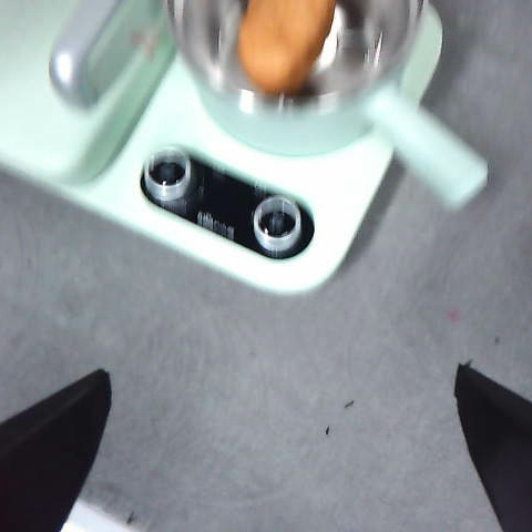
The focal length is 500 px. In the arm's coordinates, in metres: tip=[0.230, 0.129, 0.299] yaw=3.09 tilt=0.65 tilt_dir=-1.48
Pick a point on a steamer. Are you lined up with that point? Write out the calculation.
Steamer: pixel (302, 111)
Going straight down, the gripper lands at: (315, 396)
Gap right in the image ~ -0.004 m
Gap up in the image ~ 0.159 m
Image right, in the arm's axes = (cos(yaw), sin(yaw)) = (cos(3.09), sin(3.09)) = (-0.999, 0.052)
Image up, in the arm's axes = (-sin(yaw), cos(yaw)) = (-0.052, -0.999)
Move = gap right * image right + gap up * image up = -0.004 * (-0.999, 0.052) + 0.159 * (-0.052, -0.999) = (-0.004, -0.159) m
Target = tip + move = (0.230, 0.129) + (-0.004, -0.159) = (0.226, -0.030) m
Length of the move = sqrt((-0.004)**2 + (-0.159)**2) = 0.159 m
Lined up (within 0.02 m)? 0.159 >= 0.02, so no
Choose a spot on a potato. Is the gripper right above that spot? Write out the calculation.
Potato: pixel (284, 42)
Going straight down, the gripper lands at: (315, 396)
Gap right in the image ~ -0.014 m
Gap up in the image ~ 0.201 m
Image right, in the arm's axes = (cos(yaw), sin(yaw)) = (cos(3.09), sin(3.09)) = (-0.999, 0.052)
Image up, in the arm's axes = (-sin(yaw), cos(yaw)) = (-0.052, -0.999)
Move = gap right * image right + gap up * image up = -0.014 * (-0.999, 0.052) + 0.201 * (-0.052, -0.999) = (0.004, -0.202) m
Target = tip + move = (0.230, 0.129) + (0.004, -0.202) = (0.234, -0.073) m
Length of the move = sqrt(0.004**2 + (-0.202)**2) = 0.202 m
Lined up (within 0.02 m)? 0.202 >= 0.02, so no
